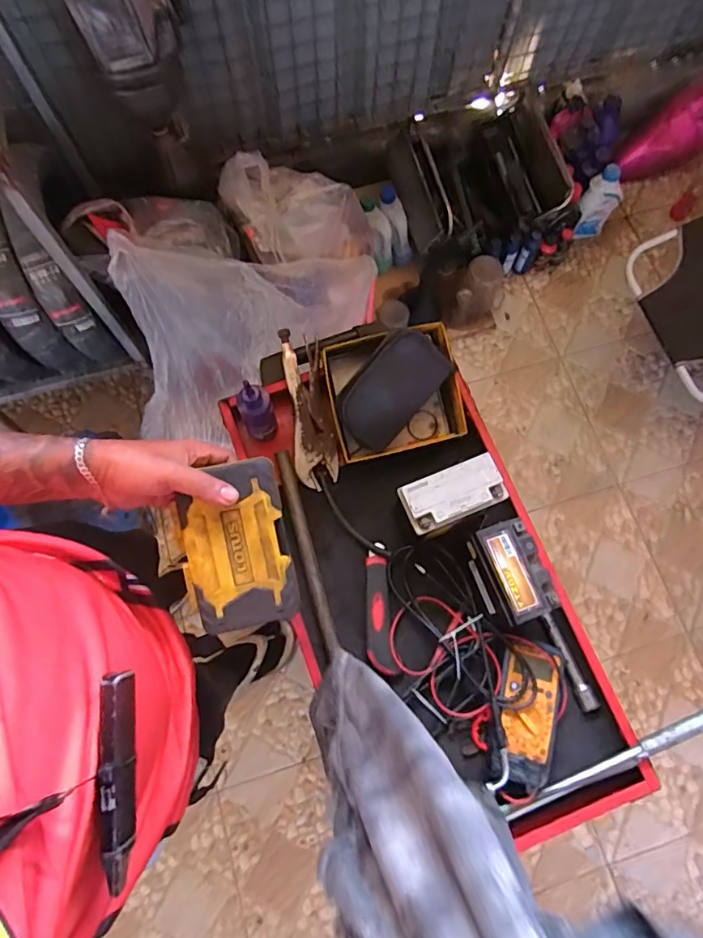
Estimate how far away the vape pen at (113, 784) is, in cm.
30.6
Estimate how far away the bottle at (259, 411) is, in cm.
70.2
